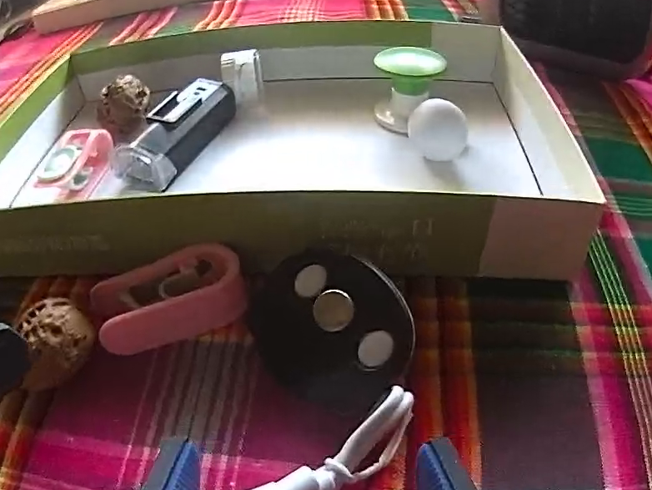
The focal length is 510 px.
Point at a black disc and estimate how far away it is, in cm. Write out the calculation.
Location: (332, 323)
Opposite edges: (266, 281), (402, 377)
Size in the image = √((402 − 266)² + (377 − 281)²) = 166 px
Actual size ≈ 4.6 cm
Depth = focal length × actual size ÷ size in the image = 510 × 4.6 ÷ 166 = 14.1 cm
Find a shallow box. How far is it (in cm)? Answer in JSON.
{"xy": [299, 173], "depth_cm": 20.4}
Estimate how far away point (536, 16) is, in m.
0.240
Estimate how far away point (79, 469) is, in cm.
13.3
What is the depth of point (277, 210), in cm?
14.6
